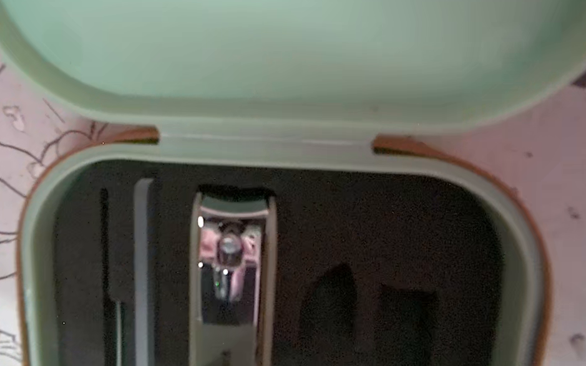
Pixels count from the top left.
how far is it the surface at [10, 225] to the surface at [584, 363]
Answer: 5.8 inches.
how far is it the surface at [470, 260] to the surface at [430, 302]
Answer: 0.5 inches.
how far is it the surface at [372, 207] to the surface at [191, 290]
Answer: 1.7 inches.
